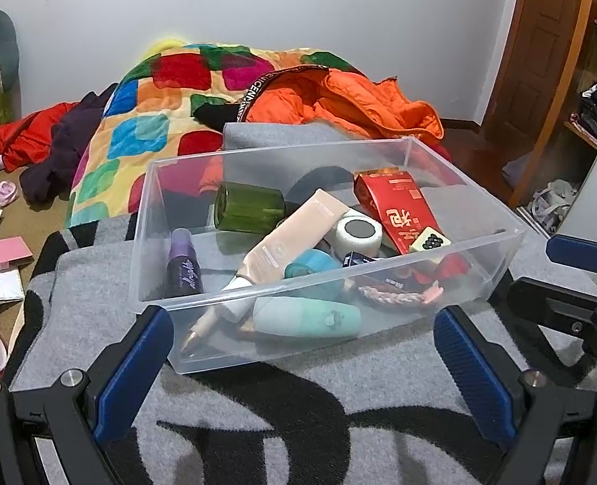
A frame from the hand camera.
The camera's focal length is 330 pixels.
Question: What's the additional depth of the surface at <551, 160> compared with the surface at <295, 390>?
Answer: 99.9 cm

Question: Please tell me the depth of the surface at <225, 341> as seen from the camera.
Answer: 17.1 cm

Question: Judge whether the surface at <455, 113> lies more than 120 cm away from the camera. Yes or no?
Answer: yes

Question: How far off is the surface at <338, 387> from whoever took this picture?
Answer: 18.6 cm

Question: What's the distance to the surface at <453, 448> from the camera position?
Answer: 14.8 cm

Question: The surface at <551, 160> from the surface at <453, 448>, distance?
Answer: 159.2 cm

